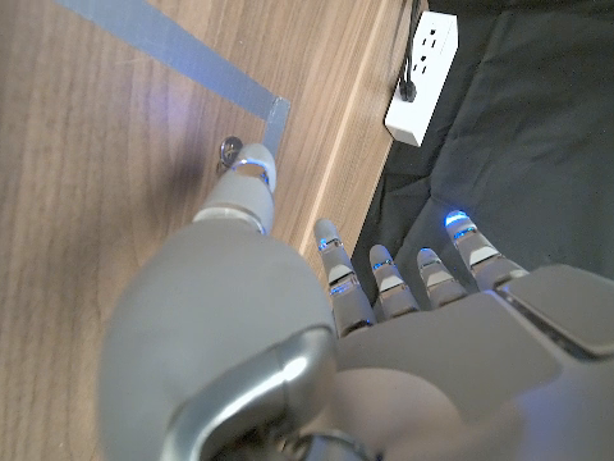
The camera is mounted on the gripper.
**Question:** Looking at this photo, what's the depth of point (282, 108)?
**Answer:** Maybe 23.0 cm.

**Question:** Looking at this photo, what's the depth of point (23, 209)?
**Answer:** Maybe 13.5 cm.

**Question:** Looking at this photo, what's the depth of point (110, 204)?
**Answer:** Maybe 16.0 cm.

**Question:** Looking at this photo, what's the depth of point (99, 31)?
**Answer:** Maybe 13.3 cm.

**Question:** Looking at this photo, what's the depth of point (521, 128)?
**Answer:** Maybe 42.7 cm.

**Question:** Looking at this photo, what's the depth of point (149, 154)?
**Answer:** Maybe 16.6 cm.

